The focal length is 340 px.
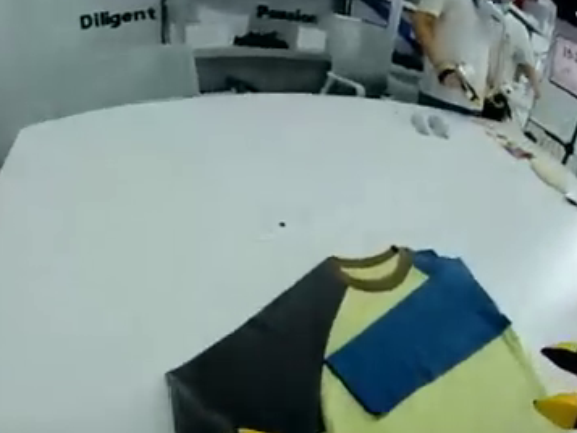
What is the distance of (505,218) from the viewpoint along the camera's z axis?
693 millimetres

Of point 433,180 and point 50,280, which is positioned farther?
point 433,180

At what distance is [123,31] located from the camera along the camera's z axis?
199.1 cm

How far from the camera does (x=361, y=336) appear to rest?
364mm

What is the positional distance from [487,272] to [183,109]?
30.52 inches

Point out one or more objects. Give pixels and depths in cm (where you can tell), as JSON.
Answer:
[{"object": "white shirt", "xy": [459, 33]}, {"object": "large white table", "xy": [128, 235], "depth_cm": 43.4}]

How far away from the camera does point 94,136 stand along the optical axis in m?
0.67

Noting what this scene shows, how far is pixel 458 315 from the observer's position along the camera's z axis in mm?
418

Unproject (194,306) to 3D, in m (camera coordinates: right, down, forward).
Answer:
(-0.104, 0.099, 0.362)

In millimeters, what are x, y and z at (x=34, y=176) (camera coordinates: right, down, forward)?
(-472, -100, 524)

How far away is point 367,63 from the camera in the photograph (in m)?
2.24

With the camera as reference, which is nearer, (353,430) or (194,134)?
(353,430)

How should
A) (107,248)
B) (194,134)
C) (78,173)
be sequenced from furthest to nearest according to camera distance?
(194,134) → (78,173) → (107,248)

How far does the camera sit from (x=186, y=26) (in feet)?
5.48

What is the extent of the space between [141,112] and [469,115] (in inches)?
56.22

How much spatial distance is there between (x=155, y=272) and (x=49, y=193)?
292mm

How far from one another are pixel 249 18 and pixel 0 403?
2790mm

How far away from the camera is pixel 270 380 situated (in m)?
0.30
